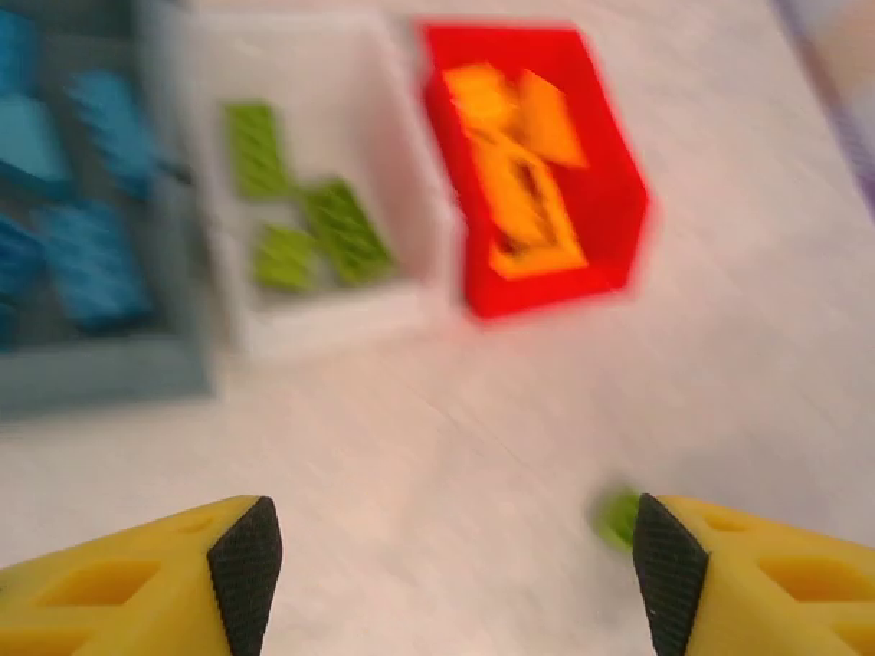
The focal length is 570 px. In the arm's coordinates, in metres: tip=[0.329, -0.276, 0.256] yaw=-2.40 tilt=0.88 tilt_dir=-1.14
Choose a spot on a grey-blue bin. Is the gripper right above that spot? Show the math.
Grey-blue bin: at (101, 376)
Spot straight below the gripper: (300, 531)
Offset right in the picture ~ -0.095 m
Offset up in the picture ~ 0.063 m
Picture right, in the arm's axes = (cos(yaw), sin(yaw)) = (cos(-2.40), sin(-2.40)) = (-0.737, -0.675)
Picture up, in the arm's axes = (-sin(yaw), cos(yaw)) = (0.675, -0.737)
Move = offset right * picture right + offset up * picture up = -0.095 * (-0.737, -0.675) + 0.063 * (0.675, -0.737) = (0.113, 0.018) m
Goal = tip + move = (0.329, -0.276) + (0.113, 0.018) = (0.442, -0.258) m
Distance to move = sqrt(0.113**2 + 0.018**2) = 0.114 m
Lined up (within 0.02 m)? 0.114 >= 0.02, so no
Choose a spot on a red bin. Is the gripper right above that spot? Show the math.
Red bin: at (556, 289)
Spot straight below the gripper: (300, 531)
Offset right in the picture ~ 0.139 m
Offset up in the picture ~ 0.140 m
Picture right, in the arm's axes = (cos(yaw), sin(yaw)) = (cos(-2.40), sin(-2.40)) = (-0.737, -0.675)
Picture up, in the arm's axes = (-sin(yaw), cos(yaw)) = (0.675, -0.737)
Move = offset right * picture right + offset up * picture up = 0.139 * (-0.737, -0.675) + 0.140 * (0.675, -0.737) = (-0.008, -0.197) m
Goal = tip + move = (0.329, -0.276) + (-0.008, -0.197) = (0.321, -0.473) m
Distance to move = sqrt((-0.008)**2 + (-0.197)**2) = 0.197 m
Lined up (within 0.02 m)? 0.197 >= 0.02, so no
